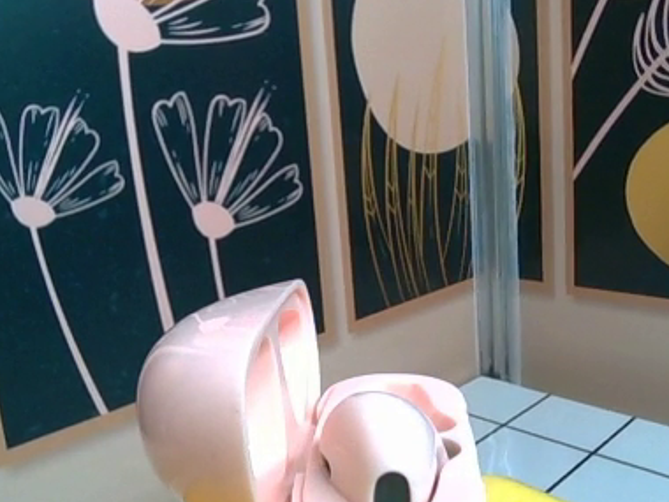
Which lies at the greater depth: the surface at (264, 41) or the surface at (92, 37)?
Answer:
surface at (264, 41)
Please tell me the depth of the surface at (155, 330) as seen from the camera. [mm]
Answer:
580
Estimate, in the real 3D scene, the distance from the surface at (240, 69) to the surface at (155, 330). [mm]
Answer:
234
Distance of the surface at (161, 323) from the lens (mm)?
Answer:
583
I'd like the distance from the camera to the surface at (236, 451). [mm]
Answer:
67
delta depth the surface at (240, 69) vs the surface at (430, 455) (mm)?
Answer:
541
